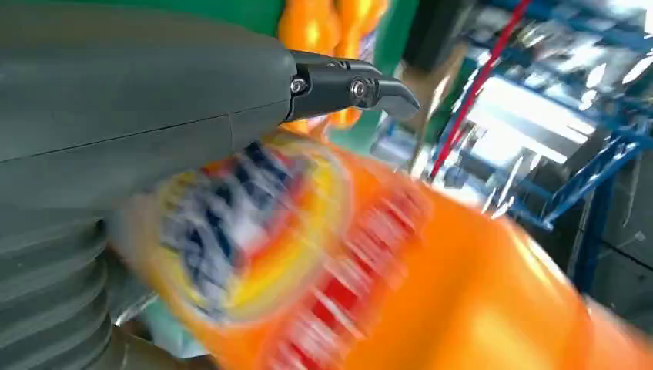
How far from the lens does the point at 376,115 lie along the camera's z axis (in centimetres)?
93.8
